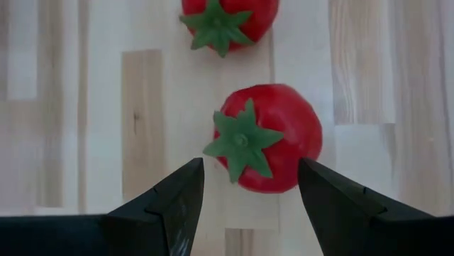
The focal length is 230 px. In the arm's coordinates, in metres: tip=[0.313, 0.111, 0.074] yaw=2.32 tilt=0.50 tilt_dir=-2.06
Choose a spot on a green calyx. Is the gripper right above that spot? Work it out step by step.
Green calyx: pixel (242, 141)
Where the gripper would land: (255, 167)
Error right in the picture: about -0.007 m
Error up in the picture: about 0.015 m
Picture right, in the arm's axes = (cos(yaw), sin(yaw)) = (cos(2.32), sin(2.32)) = (-0.681, 0.732)
Picture up, in the arm's axes = (-sin(yaw), cos(yaw)) = (-0.732, -0.681)
Move = error right * picture right + error up * picture up = -0.007 * (-0.681, 0.732) + 0.015 * (-0.732, -0.681) = (-0.006, -0.015) m
Goal = tip + move = (0.313, 0.111) + (-0.006, -0.015) = (0.307, 0.096) m
Length of the move = sqrt((-0.006)^2 + (-0.015)^2) = 0.016 m
Lined up (within 0.02 m)? 0.016 < 0.02, so yes
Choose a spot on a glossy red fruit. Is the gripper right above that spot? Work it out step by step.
Glossy red fruit: pixel (286, 116)
Where the gripper would land: (255, 167)
Error right in the picture: about 0.017 m
Error up in the picture: about 0.028 m
Picture right, in the arm's axes = (cos(yaw), sin(yaw)) = (cos(2.32), sin(2.32)) = (-0.681, 0.732)
Picture up, in the arm's axes = (-sin(yaw), cos(yaw)) = (-0.732, -0.681)
Move = error right * picture right + error up * picture up = 0.017 * (-0.681, 0.732) + 0.028 * (-0.732, -0.681) = (-0.032, -0.007) m
Goal = tip + move = (0.313, 0.111) + (-0.032, -0.007) = (0.281, 0.104) m
Length of the move = sqrt((-0.032)^2 + (-0.007)^2) = 0.033 m
Lined up (within 0.02 m)? 0.033 >= 0.02, so no
